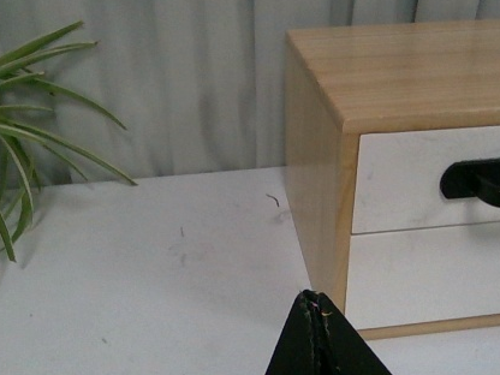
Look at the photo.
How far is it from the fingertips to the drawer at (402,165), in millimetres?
~239 mm.

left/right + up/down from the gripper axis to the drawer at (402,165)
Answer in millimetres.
Right 89 mm; down 76 mm.

